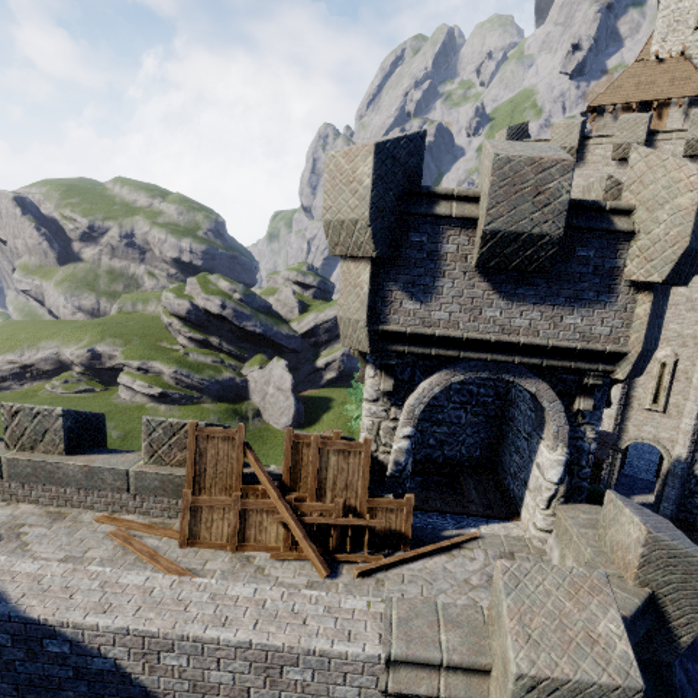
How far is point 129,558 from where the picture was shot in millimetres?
8359

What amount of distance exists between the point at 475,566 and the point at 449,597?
1.19m

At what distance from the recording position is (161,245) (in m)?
82.9

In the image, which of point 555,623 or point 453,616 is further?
point 453,616

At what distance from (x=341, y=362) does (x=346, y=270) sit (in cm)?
5774

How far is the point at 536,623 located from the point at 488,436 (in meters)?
8.87

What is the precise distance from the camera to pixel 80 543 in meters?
8.72

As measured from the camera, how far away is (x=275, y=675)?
5.36 m

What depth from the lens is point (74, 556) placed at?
833 cm

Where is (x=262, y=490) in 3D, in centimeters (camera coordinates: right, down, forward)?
(-166, 278, 898)

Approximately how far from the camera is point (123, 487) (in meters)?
9.69

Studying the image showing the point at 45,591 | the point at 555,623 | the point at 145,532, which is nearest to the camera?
the point at 555,623

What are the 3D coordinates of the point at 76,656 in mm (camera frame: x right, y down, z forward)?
(-3345, 3796, 5617)

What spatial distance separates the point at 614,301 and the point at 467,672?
663 cm

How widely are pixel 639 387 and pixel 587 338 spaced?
1448 cm

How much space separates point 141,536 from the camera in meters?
9.05

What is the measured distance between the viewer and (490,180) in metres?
7.75

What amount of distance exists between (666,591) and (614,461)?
16.0 m

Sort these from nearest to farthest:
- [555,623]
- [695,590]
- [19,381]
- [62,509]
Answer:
[555,623] → [695,590] → [62,509] → [19,381]

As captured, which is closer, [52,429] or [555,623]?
[555,623]

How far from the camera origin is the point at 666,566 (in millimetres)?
6465

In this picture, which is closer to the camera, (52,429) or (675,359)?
(52,429)

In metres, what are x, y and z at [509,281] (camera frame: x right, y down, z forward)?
(2.95, -1.21, 8.43)
